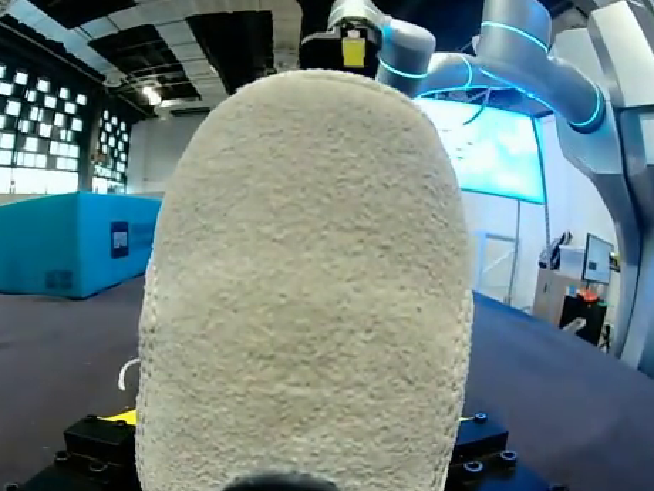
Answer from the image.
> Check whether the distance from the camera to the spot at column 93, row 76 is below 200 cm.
No.
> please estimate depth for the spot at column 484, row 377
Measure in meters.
Roughly 0.194 m.
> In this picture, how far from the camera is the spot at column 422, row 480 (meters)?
Roughly 0.039 m.
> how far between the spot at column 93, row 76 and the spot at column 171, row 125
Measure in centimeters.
Roughly 218.3 cm.
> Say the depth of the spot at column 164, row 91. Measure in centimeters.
Roughly 517.4 cm.
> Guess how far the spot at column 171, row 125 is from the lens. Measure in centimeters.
Roughly 555.5 cm.
